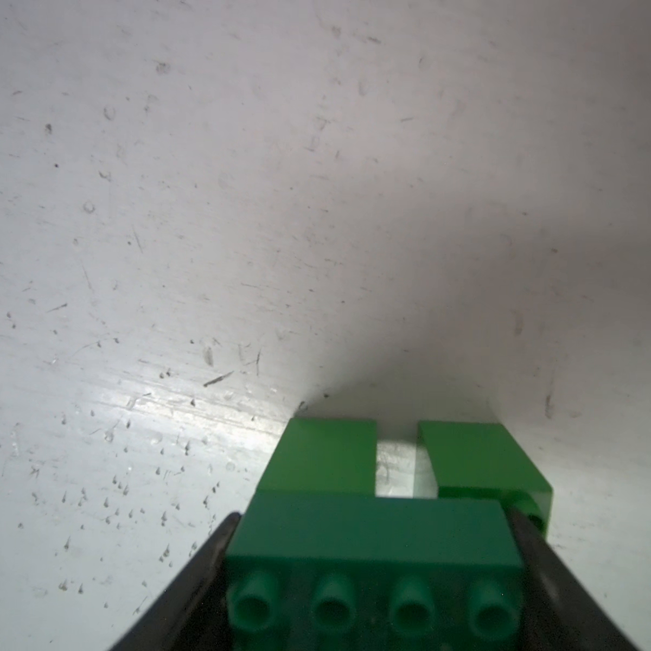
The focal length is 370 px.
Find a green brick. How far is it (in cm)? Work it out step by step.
Location: (353, 573)
Edge pixels: (227, 571), (523, 571)
Apparent size = 523 - 227 = 296 px
Actual size ≈ 6.0 cm
Depth = focal length · actual size / apparent size = 370 · 6.0 / 296 = 7.5 cm
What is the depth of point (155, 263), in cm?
12.2
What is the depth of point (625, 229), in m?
0.125
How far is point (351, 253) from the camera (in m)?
0.124
